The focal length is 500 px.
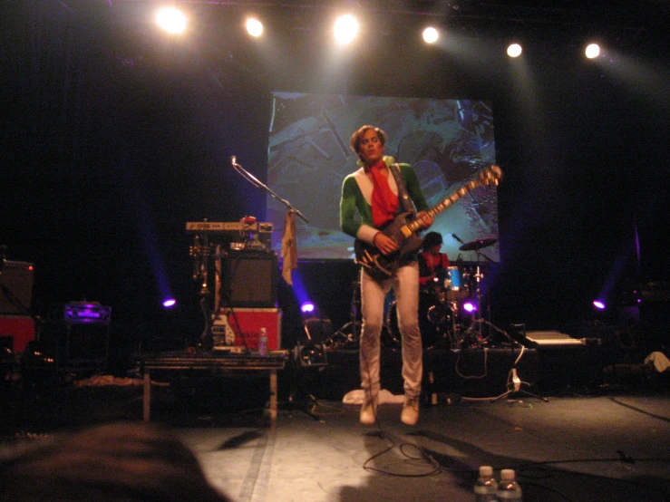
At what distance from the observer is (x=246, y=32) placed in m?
8.87

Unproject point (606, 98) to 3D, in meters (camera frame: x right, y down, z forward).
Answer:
(5.40, -3.03, 9.99)

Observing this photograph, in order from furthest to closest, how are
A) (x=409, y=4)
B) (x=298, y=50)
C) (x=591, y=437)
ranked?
(x=298, y=50) > (x=409, y=4) > (x=591, y=437)

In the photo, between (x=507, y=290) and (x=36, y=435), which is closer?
(x=36, y=435)

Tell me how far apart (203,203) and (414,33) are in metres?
4.75

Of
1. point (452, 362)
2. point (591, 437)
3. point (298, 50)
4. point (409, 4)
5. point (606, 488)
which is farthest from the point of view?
point (298, 50)

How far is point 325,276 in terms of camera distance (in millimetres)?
9539

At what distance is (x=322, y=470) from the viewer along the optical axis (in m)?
2.77

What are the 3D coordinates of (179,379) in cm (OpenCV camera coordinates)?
(-199, 165, 646)

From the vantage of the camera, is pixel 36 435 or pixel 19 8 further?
pixel 19 8

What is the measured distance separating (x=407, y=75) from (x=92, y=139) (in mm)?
5959

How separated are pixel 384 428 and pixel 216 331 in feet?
9.74

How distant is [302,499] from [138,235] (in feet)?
25.2

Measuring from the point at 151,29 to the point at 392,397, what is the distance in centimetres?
694

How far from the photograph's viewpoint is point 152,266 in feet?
29.7

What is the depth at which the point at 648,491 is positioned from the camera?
2.33m

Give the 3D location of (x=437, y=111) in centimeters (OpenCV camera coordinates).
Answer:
(192, -261, 945)

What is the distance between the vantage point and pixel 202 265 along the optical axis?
20.7 ft

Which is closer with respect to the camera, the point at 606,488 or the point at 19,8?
the point at 606,488

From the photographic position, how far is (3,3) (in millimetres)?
6934

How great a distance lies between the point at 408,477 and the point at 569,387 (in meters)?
5.30

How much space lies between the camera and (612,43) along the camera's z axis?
8.45m

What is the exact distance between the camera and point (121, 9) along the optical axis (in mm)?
7785
